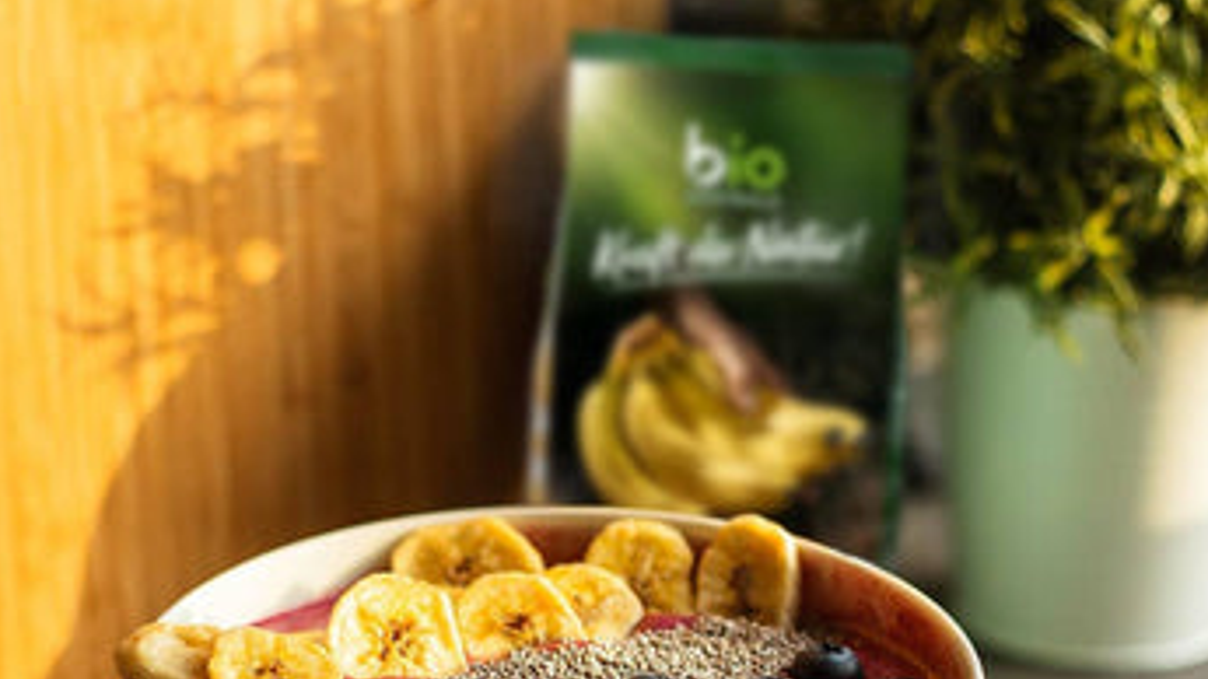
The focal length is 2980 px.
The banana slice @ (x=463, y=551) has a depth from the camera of 0.59 m.
